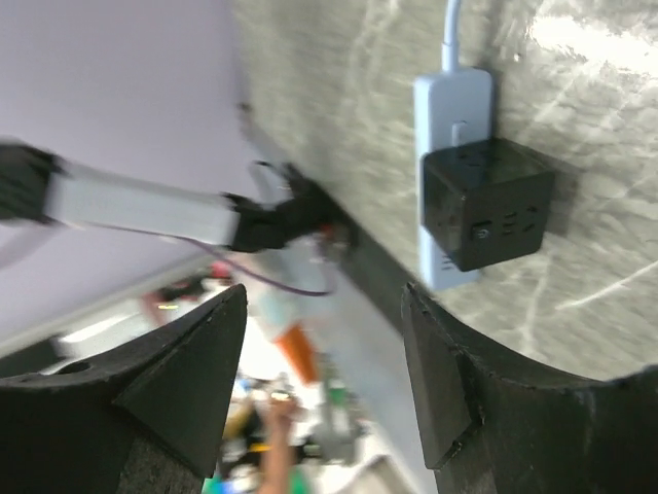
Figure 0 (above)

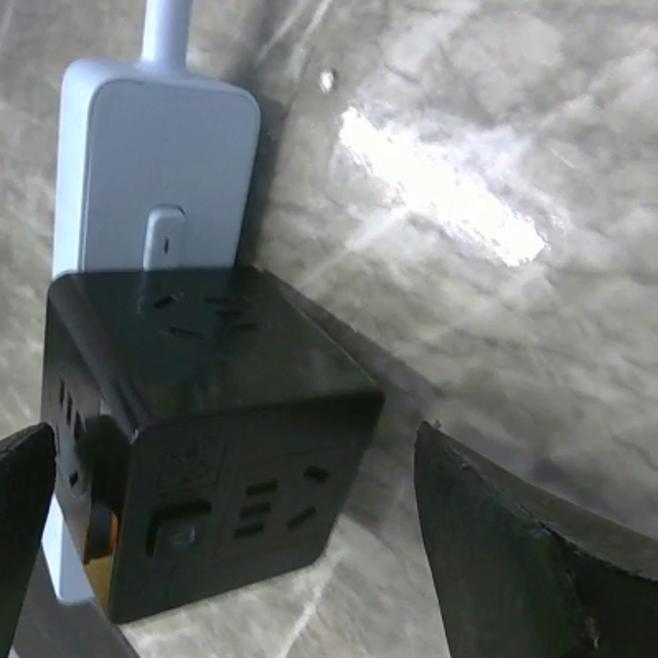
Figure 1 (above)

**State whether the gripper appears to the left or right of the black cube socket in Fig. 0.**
left

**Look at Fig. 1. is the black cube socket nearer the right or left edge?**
left

